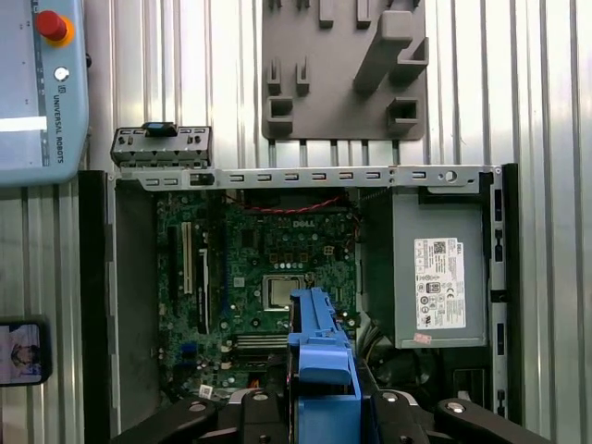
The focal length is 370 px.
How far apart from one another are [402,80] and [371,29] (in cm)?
7.6

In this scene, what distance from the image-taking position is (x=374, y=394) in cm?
11.3

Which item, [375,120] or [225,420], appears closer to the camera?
[225,420]

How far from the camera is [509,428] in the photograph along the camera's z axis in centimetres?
9.4

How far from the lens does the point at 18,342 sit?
448mm

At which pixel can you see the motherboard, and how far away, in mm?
(268, 245), 449 mm

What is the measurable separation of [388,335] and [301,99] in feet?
0.981

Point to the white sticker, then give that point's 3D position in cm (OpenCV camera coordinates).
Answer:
(437, 272), at (12.0, 3.9, 31.1)

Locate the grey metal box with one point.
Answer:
(442, 216)

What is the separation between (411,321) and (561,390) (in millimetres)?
327

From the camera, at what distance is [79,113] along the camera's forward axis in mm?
418

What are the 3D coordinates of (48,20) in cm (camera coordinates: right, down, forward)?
(-27.4, -22.8, 40.1)

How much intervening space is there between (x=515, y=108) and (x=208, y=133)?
0.398 m

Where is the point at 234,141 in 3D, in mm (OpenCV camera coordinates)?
(-79, -109, 465)

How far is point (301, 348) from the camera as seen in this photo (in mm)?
129

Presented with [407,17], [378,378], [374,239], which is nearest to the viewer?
[407,17]

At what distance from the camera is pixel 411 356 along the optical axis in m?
0.460

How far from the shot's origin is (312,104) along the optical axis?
1.510 feet

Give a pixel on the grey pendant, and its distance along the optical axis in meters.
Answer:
(43,111), 0.423 meters

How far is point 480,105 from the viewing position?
1.551 ft

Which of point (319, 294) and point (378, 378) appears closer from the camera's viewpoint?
point (319, 294)
